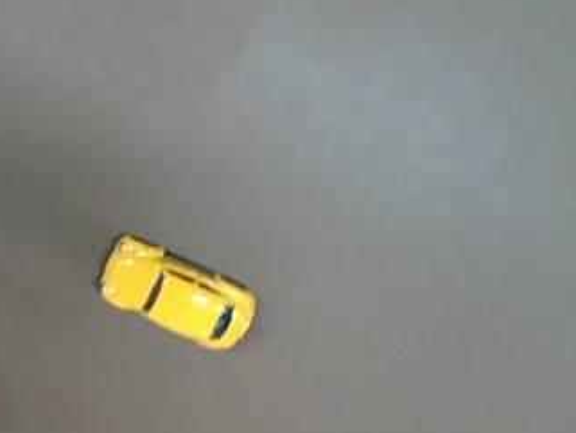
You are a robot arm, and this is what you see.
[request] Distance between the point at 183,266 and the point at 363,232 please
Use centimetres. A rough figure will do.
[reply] 12 cm
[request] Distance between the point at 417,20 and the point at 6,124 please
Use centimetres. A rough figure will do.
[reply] 28 cm
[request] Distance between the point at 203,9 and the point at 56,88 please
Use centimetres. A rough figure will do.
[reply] 11 cm
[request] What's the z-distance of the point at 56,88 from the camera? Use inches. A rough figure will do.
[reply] 18 in
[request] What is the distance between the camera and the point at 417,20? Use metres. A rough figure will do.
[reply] 0.47 m
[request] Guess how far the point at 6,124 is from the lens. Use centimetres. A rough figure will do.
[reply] 46 cm
